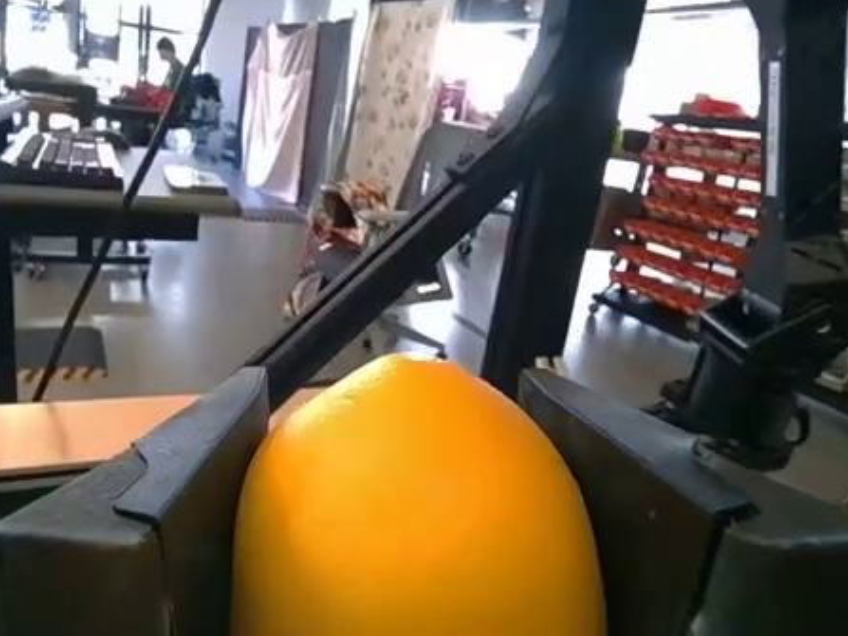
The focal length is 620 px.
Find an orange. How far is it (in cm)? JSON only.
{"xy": [416, 505], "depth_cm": 7.1}
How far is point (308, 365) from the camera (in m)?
0.288
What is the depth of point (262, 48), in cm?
584.2
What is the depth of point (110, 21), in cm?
476.9
